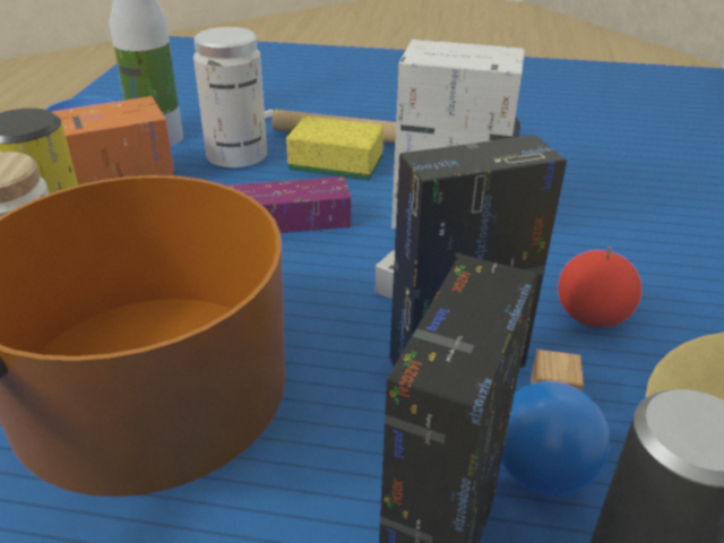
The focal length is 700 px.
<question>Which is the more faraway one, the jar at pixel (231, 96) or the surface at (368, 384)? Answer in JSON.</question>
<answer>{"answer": "jar at pixel (231, 96)"}</answer>
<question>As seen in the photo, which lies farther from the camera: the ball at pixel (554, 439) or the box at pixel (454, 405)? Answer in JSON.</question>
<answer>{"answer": "ball"}</answer>
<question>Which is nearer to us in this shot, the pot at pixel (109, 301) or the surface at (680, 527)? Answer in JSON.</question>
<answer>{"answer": "surface at (680, 527)"}</answer>
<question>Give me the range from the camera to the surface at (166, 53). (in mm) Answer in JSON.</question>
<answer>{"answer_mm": 767}</answer>
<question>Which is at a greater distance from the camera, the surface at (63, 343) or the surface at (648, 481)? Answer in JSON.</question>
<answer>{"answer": "surface at (63, 343)"}</answer>
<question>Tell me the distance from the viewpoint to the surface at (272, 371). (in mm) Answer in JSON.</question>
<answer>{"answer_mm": 452}</answer>
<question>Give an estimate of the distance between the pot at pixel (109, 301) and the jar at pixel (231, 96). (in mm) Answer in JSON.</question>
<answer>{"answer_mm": 267}</answer>
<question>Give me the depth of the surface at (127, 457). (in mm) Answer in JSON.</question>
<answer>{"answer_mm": 401}</answer>
